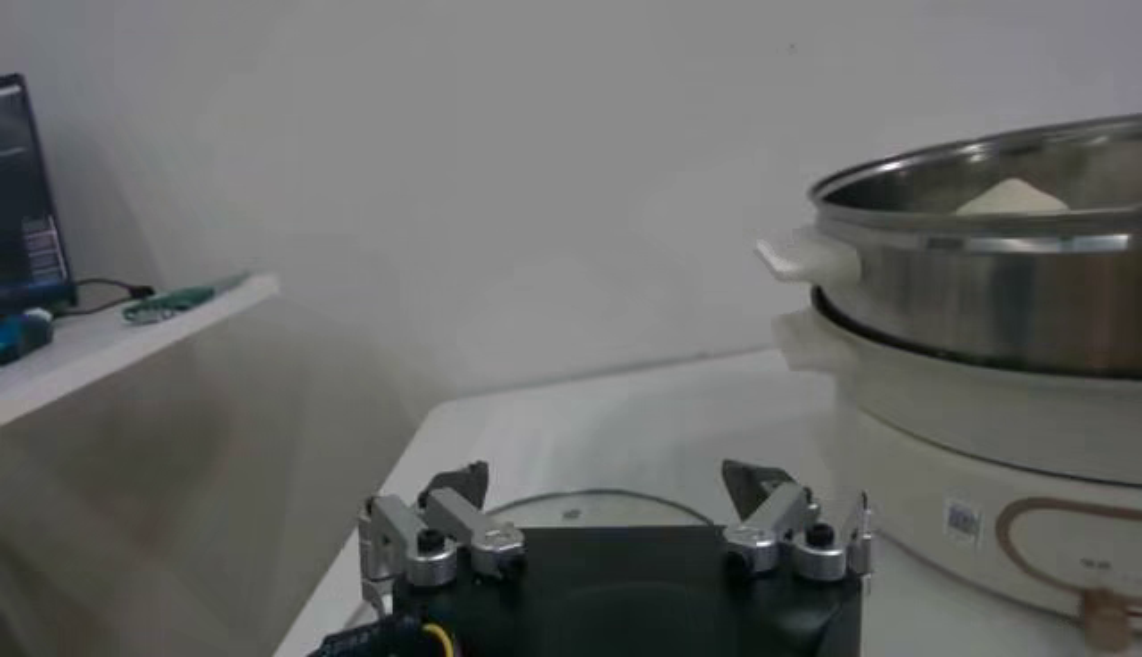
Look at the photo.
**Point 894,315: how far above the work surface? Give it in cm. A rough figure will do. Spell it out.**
Sixteen centimetres.

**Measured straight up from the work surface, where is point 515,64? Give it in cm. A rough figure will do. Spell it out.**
Thirty-seven centimetres.

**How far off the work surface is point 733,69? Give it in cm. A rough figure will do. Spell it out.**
Thirty-one centimetres.

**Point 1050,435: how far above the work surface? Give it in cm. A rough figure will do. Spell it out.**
Eleven centimetres.

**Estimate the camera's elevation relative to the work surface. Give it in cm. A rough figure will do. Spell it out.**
Twenty-nine centimetres.

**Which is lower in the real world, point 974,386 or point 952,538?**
Point 952,538.

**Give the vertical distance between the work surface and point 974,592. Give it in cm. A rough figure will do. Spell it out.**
Zero centimetres.

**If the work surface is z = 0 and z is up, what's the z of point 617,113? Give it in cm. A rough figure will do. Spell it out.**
Thirty centimetres.

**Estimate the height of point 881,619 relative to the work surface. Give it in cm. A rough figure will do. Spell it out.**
Zero centimetres.

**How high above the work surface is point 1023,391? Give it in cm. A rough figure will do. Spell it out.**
Fourteen centimetres.

